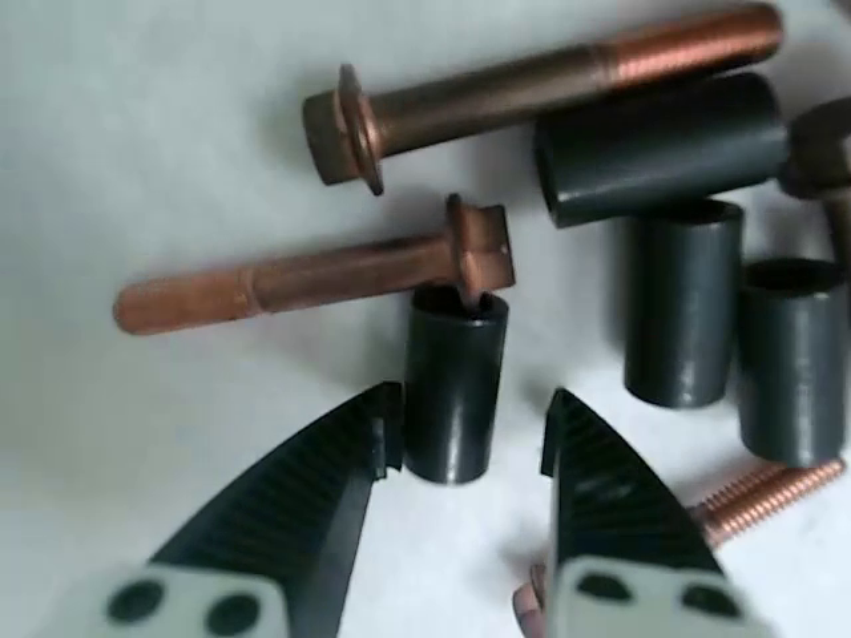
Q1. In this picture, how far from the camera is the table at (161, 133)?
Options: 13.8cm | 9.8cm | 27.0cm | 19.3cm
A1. 13.8cm

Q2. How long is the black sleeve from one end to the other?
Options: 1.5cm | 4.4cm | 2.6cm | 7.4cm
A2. 4.4cm

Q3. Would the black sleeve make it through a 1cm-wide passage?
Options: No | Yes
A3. No

